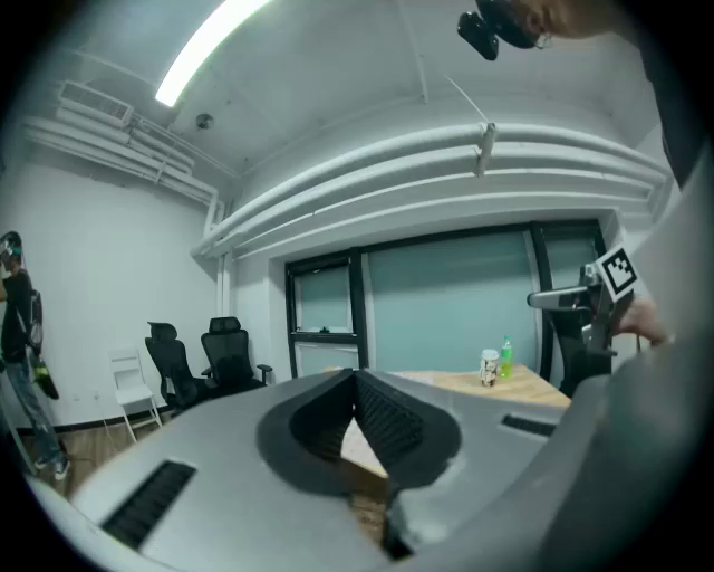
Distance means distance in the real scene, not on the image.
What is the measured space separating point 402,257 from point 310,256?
0.98 meters

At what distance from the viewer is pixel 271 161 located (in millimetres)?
1809

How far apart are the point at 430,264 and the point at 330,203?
0.99 meters

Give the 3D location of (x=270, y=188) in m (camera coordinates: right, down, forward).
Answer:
(-1.041, -1.194, 1.741)

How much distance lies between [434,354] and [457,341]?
0.24 m

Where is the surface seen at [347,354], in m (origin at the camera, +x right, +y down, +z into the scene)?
(-0.091, 0.703, 1.656)

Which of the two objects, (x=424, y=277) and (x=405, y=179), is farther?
(x=424, y=277)

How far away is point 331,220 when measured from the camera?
1452 mm

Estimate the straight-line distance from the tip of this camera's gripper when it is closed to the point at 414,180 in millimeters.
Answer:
1182

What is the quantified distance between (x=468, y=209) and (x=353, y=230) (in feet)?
2.96

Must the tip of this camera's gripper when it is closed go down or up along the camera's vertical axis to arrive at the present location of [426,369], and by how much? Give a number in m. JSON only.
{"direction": "down", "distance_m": 0.709}

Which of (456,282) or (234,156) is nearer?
(456,282)

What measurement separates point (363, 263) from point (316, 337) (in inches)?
37.25

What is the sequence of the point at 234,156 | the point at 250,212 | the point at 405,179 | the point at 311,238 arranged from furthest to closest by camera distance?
the point at 234,156 > the point at 311,238 > the point at 250,212 > the point at 405,179

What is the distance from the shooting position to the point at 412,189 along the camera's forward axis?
1.09 meters

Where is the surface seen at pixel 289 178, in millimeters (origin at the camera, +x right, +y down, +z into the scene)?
(-751, -1219, 1626)

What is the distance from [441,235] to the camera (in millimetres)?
1374

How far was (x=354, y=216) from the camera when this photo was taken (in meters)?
1.39

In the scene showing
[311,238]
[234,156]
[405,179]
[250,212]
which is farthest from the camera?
[234,156]

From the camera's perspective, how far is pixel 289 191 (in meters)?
0.98

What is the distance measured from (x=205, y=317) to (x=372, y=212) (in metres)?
2.45

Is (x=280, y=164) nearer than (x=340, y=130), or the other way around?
(x=340, y=130)

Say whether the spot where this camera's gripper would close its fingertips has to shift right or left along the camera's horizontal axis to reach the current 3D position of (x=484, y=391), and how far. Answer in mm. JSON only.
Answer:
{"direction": "right", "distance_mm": 629}

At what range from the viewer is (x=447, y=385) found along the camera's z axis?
77.6 centimetres

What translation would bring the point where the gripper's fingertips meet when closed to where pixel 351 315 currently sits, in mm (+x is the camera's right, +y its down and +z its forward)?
(-50, 229, 1497)

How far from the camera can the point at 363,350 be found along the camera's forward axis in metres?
1.52

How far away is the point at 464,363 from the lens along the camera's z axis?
1.27 metres
